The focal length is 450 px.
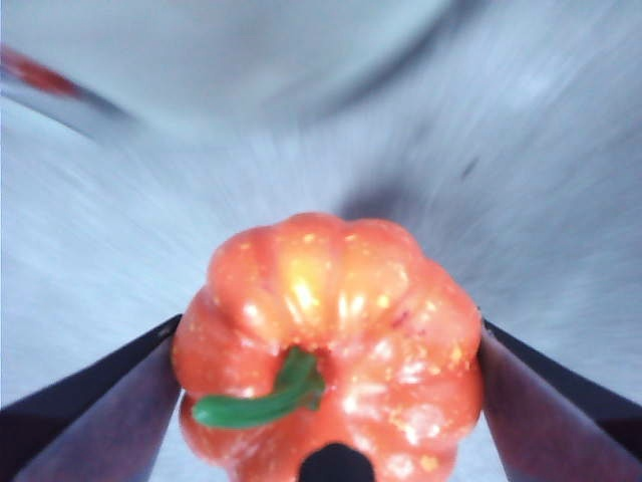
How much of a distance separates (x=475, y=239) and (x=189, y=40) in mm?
147

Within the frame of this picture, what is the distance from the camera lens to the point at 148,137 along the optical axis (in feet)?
0.644

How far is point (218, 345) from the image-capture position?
0.098m

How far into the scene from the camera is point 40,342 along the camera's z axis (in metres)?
0.207

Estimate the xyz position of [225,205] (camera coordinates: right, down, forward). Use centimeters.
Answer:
(-4.5, -1.5, 19.8)

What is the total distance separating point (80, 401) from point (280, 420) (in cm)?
3.9

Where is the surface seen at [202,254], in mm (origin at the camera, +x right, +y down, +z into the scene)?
(-56, 7, 200)

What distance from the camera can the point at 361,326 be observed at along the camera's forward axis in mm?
98

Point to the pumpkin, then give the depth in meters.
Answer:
(331, 351), 0.098 meters

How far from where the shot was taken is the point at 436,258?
19.4 centimetres

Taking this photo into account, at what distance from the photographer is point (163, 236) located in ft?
0.657

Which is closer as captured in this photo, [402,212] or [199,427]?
[199,427]

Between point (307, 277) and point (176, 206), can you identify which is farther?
point (176, 206)

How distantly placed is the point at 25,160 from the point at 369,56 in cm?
15.7

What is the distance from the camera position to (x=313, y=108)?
19.1cm

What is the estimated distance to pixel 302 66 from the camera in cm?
19.0

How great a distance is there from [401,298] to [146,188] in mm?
141
